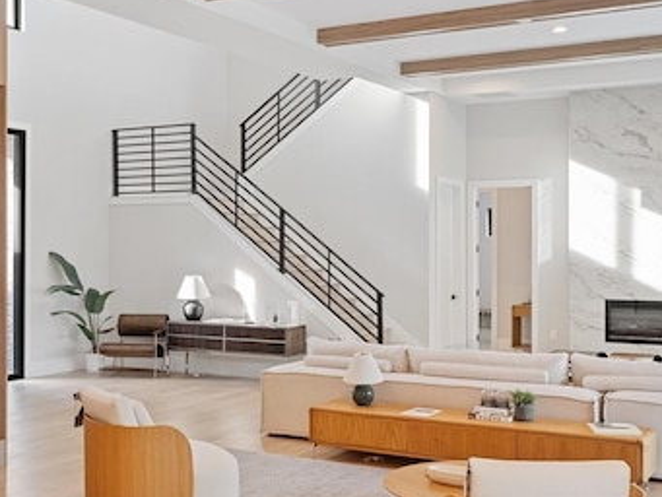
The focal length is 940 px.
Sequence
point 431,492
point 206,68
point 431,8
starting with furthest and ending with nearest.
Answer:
point 206,68 > point 431,8 > point 431,492

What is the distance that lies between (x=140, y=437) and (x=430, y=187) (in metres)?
6.98

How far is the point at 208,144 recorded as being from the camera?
13.5 meters

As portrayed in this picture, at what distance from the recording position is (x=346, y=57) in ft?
30.6

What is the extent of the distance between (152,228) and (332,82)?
304cm

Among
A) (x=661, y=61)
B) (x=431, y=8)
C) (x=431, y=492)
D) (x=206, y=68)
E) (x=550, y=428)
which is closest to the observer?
(x=431, y=492)

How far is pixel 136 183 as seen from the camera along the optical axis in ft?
42.0

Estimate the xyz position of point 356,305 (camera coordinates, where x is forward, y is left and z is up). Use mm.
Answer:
(11643, -308, -709)

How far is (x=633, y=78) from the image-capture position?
10.3 metres

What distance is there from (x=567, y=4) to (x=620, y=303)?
4.39 metres

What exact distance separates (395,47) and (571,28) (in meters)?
1.71

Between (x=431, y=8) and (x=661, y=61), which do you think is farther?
(x=661, y=61)

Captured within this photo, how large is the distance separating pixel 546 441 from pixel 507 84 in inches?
238

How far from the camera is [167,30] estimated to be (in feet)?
25.4

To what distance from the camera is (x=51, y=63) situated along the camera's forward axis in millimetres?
11579

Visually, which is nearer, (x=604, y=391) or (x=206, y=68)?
(x=604, y=391)

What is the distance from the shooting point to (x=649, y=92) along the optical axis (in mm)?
10700

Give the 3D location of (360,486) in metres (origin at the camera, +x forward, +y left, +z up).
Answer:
(5.90, -0.18, -1.49)

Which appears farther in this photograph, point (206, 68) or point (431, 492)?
point (206, 68)

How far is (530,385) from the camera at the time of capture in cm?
638

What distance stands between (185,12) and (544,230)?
597 centimetres

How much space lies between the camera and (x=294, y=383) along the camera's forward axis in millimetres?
7263

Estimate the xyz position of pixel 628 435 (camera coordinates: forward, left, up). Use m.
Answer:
(5.63, -1.76, -1.11)
